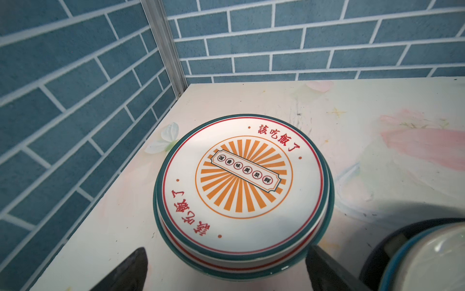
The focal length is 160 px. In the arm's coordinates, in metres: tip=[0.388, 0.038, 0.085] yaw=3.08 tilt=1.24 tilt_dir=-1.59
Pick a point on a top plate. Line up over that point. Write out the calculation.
Top plate: pixel (241, 187)
Where the gripper would land: (232, 273)
Offset right in the picture ≈ 0.013 m
Offset up in the picture ≈ 0.073 m
Picture right, in the arm's axes = (cos(yaw), sin(yaw)) = (cos(3.08), sin(3.08)) = (-0.998, 0.062)
Picture up, in the arm's axes = (-sin(yaw), cos(yaw)) = (-0.062, -0.998)
Move = offset right × picture right + offset up × picture up = 0.013 × (-0.998, 0.062) + 0.073 × (-0.062, -0.998) = (-0.017, -0.072) m
Target = tip + move = (0.388, 0.038) + (-0.017, -0.072) = (0.371, -0.034) m
Distance to move = √((-0.017)² + (-0.072)²) = 0.074 m
Lined up already (within 0.02 m)? 0.074 ≥ 0.02, so no
